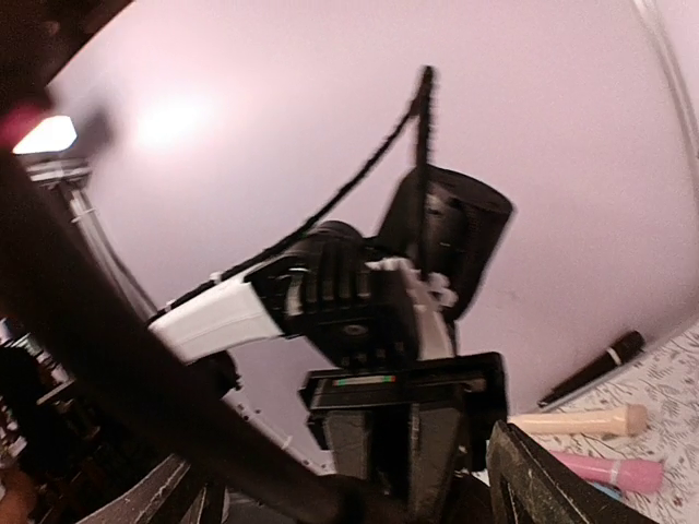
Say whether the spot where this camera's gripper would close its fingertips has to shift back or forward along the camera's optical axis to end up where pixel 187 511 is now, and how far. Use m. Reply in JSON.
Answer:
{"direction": "back", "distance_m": 0.022}

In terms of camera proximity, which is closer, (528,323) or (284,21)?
(284,21)

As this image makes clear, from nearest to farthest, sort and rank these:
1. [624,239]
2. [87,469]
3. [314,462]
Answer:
[624,239]
[314,462]
[87,469]

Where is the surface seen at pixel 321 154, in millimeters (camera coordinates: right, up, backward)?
(-42, 150, -516)

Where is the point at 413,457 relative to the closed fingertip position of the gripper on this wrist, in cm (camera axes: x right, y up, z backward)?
(2.4, -2.7, -3.9)

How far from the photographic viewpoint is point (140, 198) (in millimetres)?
549

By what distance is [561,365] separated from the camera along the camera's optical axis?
1.942 ft

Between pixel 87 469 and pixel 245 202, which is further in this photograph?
pixel 87 469

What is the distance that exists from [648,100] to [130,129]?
2.848 feet

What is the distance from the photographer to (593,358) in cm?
58.5

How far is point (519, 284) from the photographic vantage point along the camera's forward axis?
1.816 ft

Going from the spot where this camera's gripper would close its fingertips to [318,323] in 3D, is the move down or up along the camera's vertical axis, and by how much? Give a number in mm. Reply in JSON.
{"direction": "up", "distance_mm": 32}

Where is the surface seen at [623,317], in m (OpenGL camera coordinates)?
(0.503, -0.106, -0.556)

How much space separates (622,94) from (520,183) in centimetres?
24.9

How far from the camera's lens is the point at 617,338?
569mm

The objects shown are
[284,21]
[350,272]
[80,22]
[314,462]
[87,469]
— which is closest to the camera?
[350,272]

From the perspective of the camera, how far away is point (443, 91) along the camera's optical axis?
47.9 cm

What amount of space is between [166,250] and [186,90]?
263mm

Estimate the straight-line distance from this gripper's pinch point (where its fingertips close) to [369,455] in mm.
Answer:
57

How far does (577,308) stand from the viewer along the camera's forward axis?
0.559 meters

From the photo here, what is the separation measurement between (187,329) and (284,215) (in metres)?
0.273

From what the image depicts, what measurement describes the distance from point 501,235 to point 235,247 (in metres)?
0.446

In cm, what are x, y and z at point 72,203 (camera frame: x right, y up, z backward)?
(-49.0, 9.9, -52.5)

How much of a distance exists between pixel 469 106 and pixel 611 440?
1.751ft

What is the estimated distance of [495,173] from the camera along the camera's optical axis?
0.507m

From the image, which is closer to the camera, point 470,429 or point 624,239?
point 470,429

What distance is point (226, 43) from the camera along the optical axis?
47.3 cm
